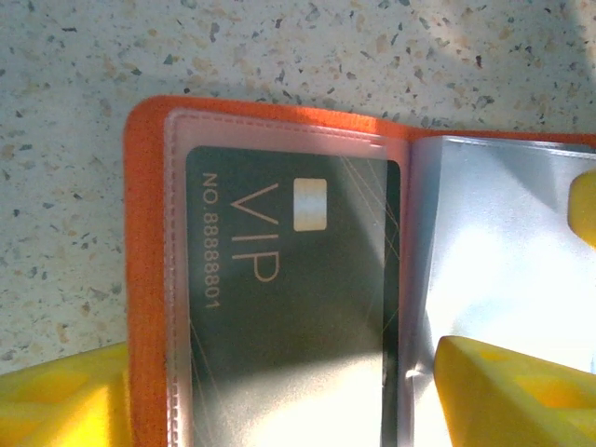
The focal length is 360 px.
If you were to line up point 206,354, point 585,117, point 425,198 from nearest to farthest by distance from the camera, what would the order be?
point 206,354, point 425,198, point 585,117

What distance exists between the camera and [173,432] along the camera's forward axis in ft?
0.23

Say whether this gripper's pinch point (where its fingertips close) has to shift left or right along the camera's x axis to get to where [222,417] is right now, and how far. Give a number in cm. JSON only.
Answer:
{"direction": "left", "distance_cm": 1.6}

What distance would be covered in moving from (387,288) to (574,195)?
58mm

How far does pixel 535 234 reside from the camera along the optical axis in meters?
0.10

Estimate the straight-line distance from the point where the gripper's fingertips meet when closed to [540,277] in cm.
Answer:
7.2

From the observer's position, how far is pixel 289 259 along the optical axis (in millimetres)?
76

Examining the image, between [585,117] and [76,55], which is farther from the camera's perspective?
[585,117]

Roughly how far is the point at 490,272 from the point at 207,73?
9.3cm

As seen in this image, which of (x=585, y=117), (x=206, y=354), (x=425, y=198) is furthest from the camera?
(x=585, y=117)

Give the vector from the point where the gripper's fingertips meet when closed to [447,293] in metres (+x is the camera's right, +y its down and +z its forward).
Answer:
(0.038, -0.016, 0.001)

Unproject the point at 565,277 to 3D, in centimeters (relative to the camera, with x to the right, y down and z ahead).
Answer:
(7.9, 1.6, 10.6)

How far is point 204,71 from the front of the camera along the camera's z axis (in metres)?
0.09

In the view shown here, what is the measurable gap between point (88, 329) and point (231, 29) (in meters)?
0.09

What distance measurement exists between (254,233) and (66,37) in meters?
0.07

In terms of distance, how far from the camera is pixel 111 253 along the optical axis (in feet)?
0.30

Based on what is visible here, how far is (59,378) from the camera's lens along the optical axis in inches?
2.73

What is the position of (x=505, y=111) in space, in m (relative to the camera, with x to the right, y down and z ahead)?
(0.063, -0.034, 0.110)

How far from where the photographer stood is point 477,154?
0.304 feet

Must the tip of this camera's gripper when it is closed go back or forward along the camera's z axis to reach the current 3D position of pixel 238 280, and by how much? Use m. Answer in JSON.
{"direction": "back", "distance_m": 0.022}

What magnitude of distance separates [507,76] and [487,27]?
16mm

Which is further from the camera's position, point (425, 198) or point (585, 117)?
point (585, 117)

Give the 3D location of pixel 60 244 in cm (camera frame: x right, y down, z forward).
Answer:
(-5.8, 0.5, 8.8)

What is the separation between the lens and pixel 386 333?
0.09 metres

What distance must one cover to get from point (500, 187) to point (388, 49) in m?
0.05

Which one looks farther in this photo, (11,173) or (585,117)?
(585,117)

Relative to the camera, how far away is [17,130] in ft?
0.28
